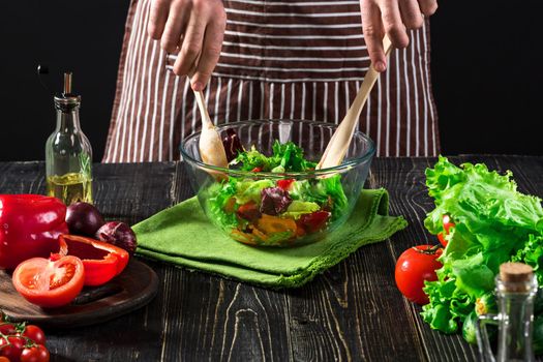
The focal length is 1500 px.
Question: Checking: how far is the green napkin located at (253,262) from my camera right now?
1: 0.86 m
2: 1.27 m
3: 1.87 m
Answer: 3

Question: What distance separates the green napkin located at (253,262) from the glass bowl located at (295,194)?
1: 0.10 m
2: 0.05 m
3: 0.18 m
4: 0.03 m
Answer: 1

Question: Estimate the distance that separates pixel (305,140) and the wooden spoon located at (351,119).
1: 1.03 m
2: 0.28 m
3: 0.53 m
4: 0.14 m
Answer: 4

